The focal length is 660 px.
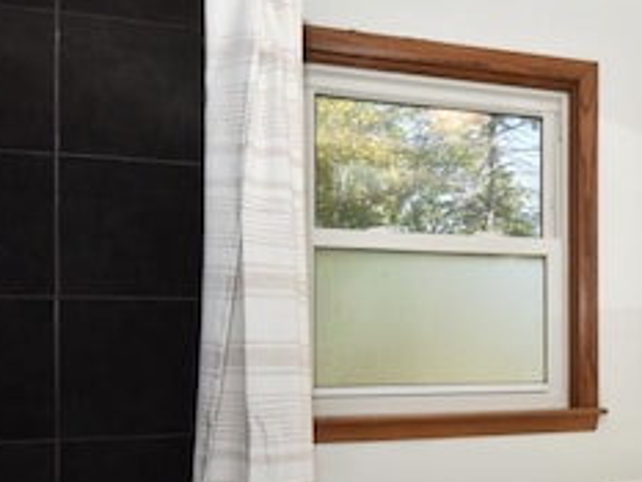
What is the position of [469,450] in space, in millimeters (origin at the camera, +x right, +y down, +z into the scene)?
(404, 570, 1709)

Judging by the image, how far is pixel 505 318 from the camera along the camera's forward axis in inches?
73.1

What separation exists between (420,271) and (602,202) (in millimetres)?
562

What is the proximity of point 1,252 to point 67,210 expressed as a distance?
163 millimetres

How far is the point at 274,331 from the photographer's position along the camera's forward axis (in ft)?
4.29

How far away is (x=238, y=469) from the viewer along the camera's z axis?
1.31 metres

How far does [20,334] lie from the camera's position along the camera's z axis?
1.78 meters

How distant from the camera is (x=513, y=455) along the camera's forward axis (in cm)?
170

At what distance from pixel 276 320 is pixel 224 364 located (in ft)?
0.46

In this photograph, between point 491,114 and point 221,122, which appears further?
point 491,114

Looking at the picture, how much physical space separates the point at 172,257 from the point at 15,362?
41cm

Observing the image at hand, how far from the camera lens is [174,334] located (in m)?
1.79

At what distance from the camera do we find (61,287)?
1801mm

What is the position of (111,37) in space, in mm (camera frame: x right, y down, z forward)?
(-432, -456, 1877)

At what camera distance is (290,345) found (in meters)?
1.32

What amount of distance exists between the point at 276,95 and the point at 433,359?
84 cm

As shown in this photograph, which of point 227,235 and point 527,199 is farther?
point 527,199

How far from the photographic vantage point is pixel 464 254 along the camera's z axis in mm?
1877

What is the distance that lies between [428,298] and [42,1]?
1.12 metres

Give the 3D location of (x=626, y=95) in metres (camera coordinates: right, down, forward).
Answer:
(0.90, -0.44, 1.83)

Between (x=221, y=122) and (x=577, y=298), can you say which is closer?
(x=221, y=122)
